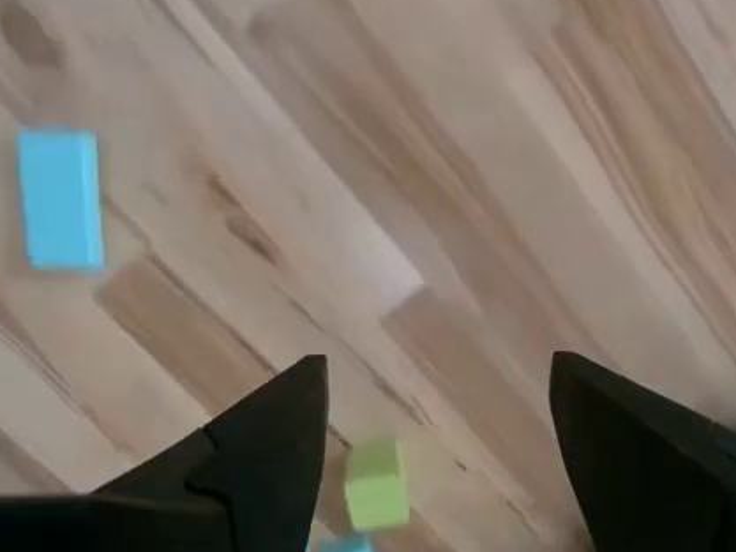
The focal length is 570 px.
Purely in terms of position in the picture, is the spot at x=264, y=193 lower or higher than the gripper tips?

Higher.

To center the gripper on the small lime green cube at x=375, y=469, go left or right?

Left.

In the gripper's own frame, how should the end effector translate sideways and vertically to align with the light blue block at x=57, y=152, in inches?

6.2in to the left and 0.8in up.

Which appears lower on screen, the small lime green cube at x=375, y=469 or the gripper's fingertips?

The small lime green cube at x=375, y=469.

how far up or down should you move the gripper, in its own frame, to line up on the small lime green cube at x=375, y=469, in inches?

5.4in down.

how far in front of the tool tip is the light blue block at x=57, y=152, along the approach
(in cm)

15.6cm.

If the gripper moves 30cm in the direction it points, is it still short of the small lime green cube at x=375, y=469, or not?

Nope.

